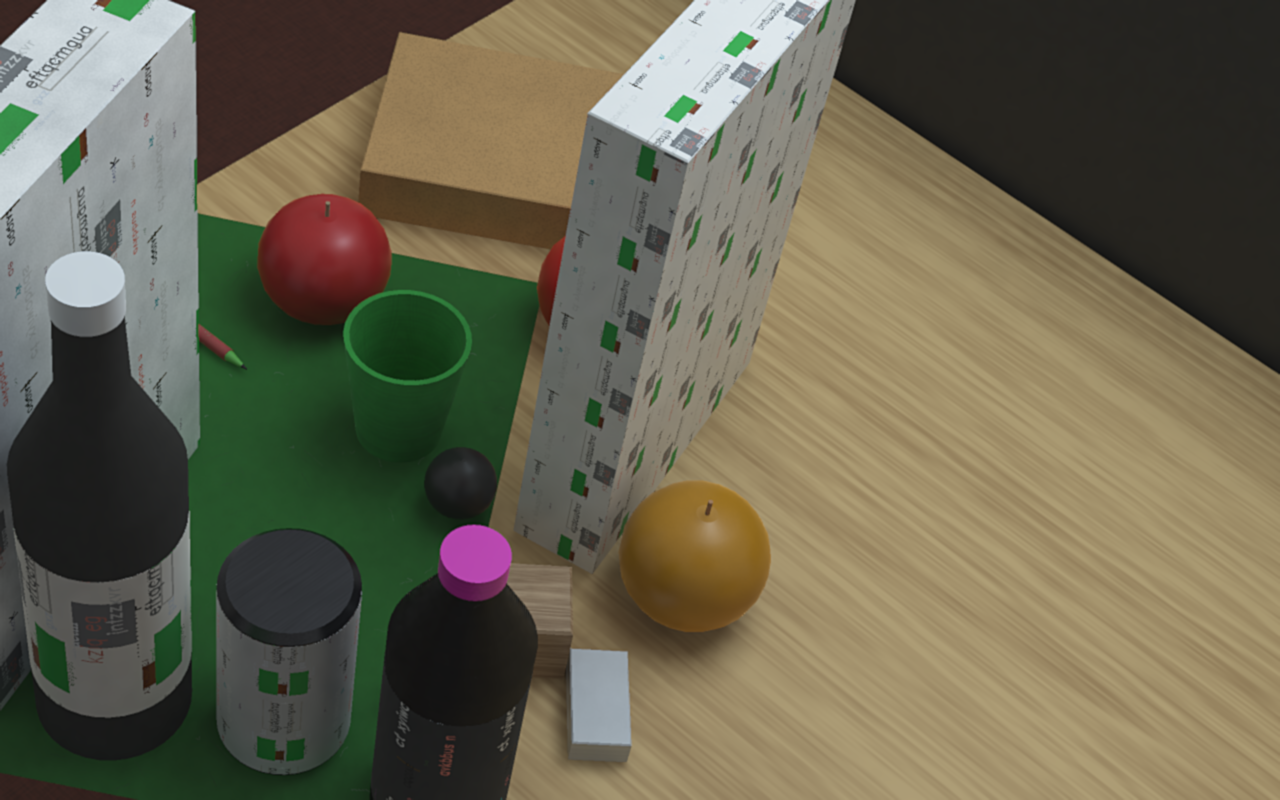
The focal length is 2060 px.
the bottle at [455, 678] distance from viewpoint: 88.6 cm
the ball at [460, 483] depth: 110.4 cm
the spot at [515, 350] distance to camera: 122.0 cm
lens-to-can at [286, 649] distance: 92.6 cm
